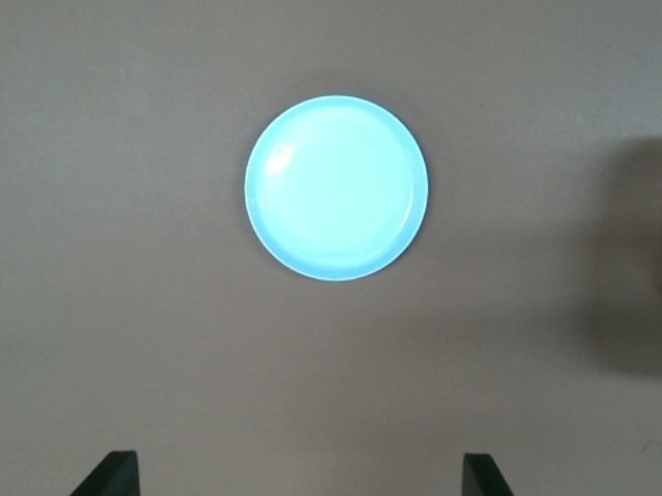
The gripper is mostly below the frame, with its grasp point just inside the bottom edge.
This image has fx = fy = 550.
Prompt: how far left-right is the light blue plate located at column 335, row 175 relative to the hand
(Unit: centimeters) A rough figure will do.
Response: 1 centimeter to the right

Prompt: From the fingertips, how far forward (along the gripper axis) is the light blue plate in centimeters? A rough figure will do.
Response: roughly 42 centimeters

